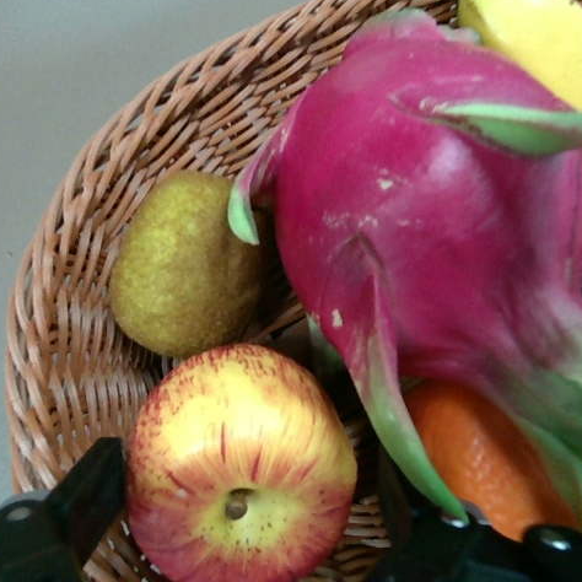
Sideways and up-down adjustment to point the claw at the wicker basket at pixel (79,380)? 5.9 cm left, then 3.3 cm up.
Please estimate the fingertips' distance from the apple. About 4.3 cm.
Please report the distance between the lens and the wicker basket. About 16.1 cm.
